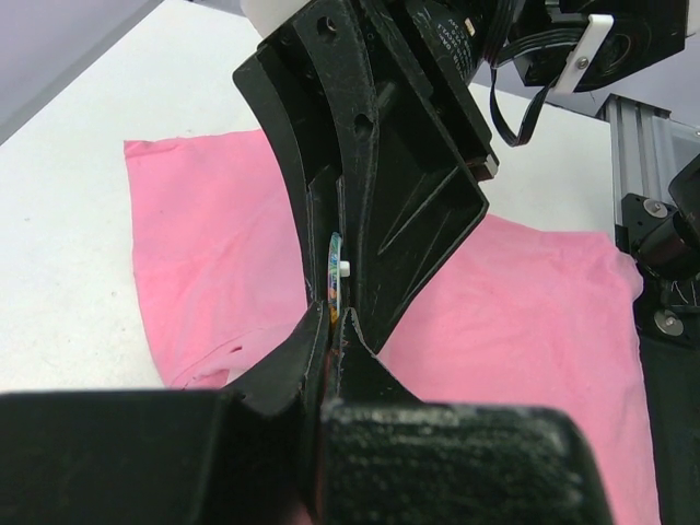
For point [579, 62] and point [18, 365], which is farther from the camera?
Point [18, 365].
What's the distance between point [18, 365] and point [689, 348]? No need to be exact.
63 centimetres.
Point [96, 377] is how far from the camera? No need to be exact.
36 centimetres.
From this vantage point, how far off is point [689, 348]? No need to be exact.
43 centimetres.
